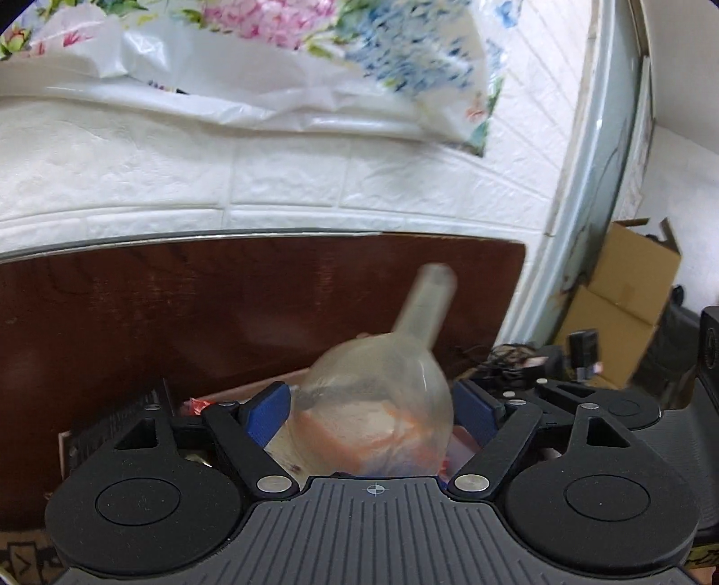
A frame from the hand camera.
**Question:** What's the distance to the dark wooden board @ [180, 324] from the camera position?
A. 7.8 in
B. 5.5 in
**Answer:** A. 7.8 in

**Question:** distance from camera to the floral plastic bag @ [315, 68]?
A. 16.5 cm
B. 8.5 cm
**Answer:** A. 16.5 cm

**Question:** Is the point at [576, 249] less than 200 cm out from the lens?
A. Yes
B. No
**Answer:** A. Yes

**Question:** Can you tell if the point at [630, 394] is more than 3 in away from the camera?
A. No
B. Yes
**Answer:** B. Yes

